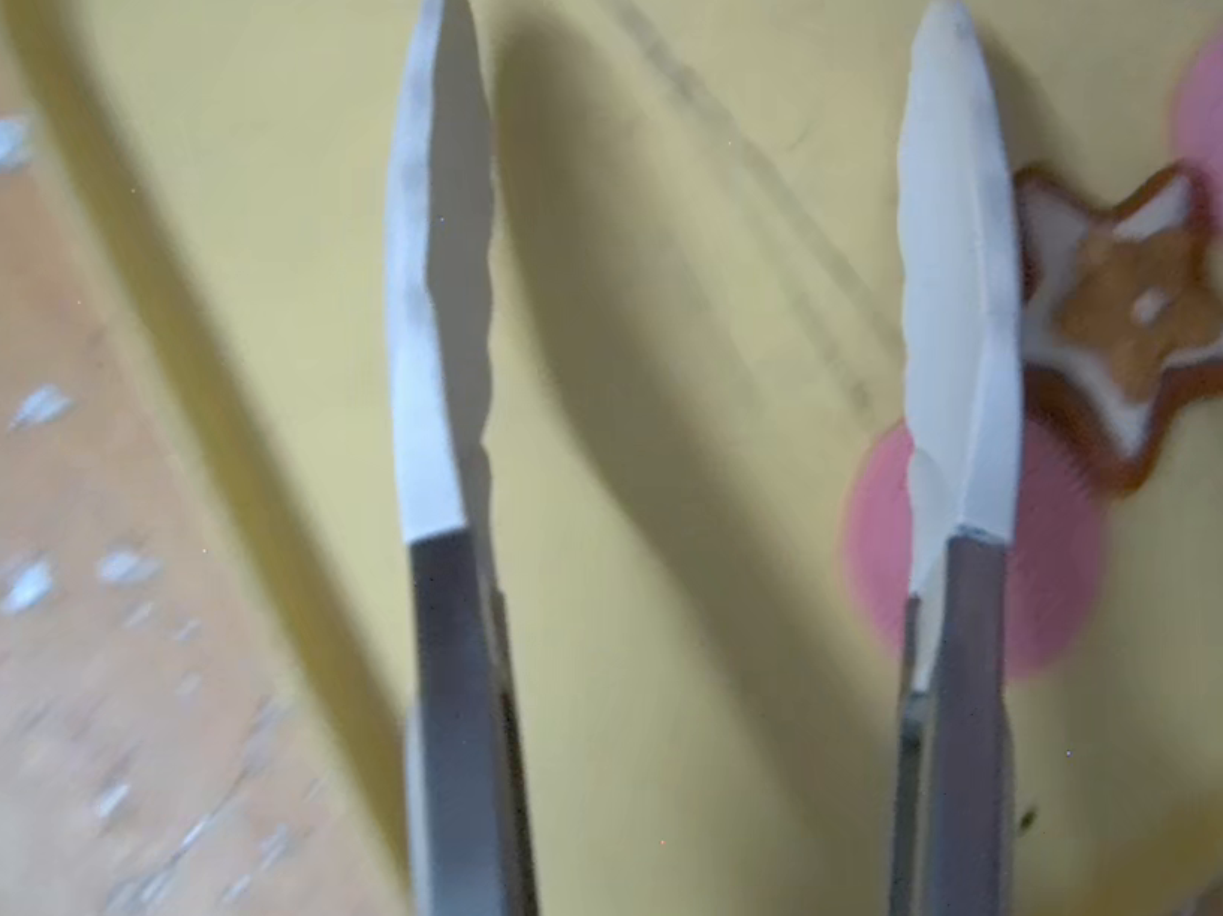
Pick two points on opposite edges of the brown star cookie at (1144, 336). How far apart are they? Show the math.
Physical span ≈ 4.4 cm
Edge pixels: (1139, 188), (1150, 472)
Apparent span = √((1150 − 1139)² + (472 − 188)²) = 284 px
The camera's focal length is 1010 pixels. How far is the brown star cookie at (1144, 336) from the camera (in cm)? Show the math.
Depth = focal length × physical span ÷ apparent span = 1010 × 4.4 ÷ 284 = 15.6 cm
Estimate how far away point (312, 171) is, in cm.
16.2
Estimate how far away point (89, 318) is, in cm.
15.8
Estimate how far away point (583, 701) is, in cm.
15.6
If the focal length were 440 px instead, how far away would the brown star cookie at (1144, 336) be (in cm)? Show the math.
Depth = focal length × physical span ÷ apparent span = 440 × 4.4 ÷ 284 = 6.8 cm
